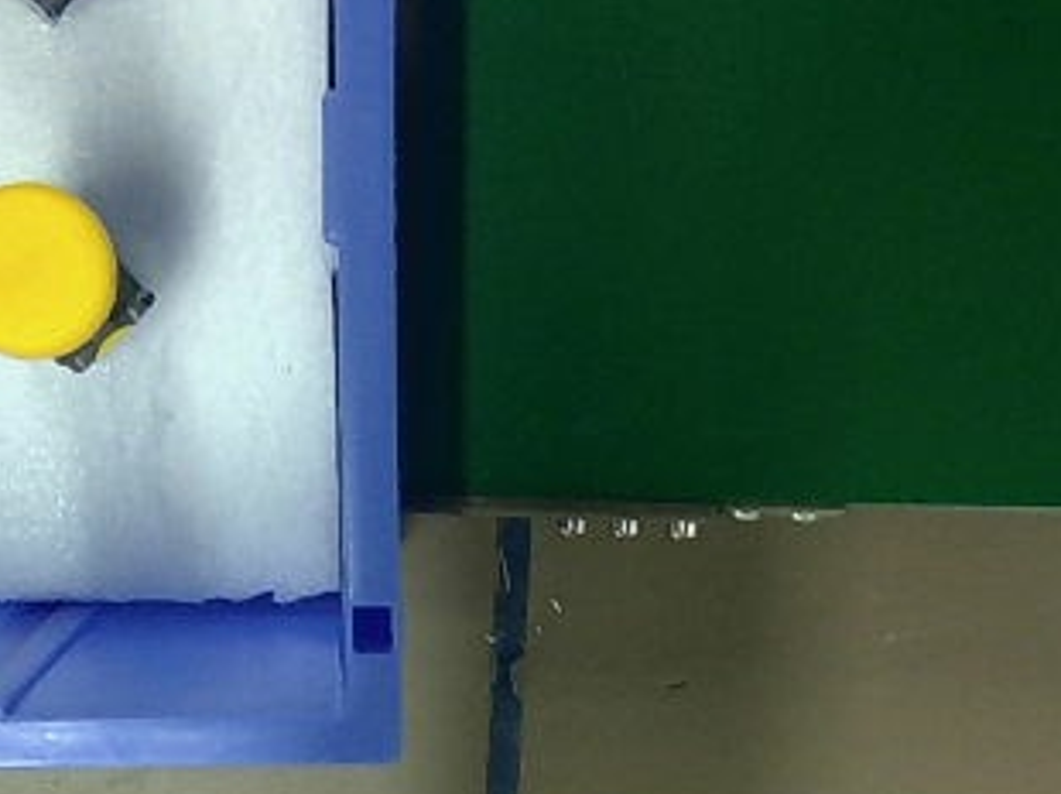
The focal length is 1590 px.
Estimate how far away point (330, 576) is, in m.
0.444
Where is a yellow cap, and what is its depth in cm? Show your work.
Position in the image: (32, 265)
Opposite edges: (32, 186), (32, 357)
Apparent span = 357 − 186 = 171 px
Physical span ≈ 3.8 cm
Depth = focal length × physical span / apparent span = 1590 × 3.8 / 171 = 35.3 cm
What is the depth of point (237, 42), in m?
0.421
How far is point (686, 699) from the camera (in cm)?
48.3
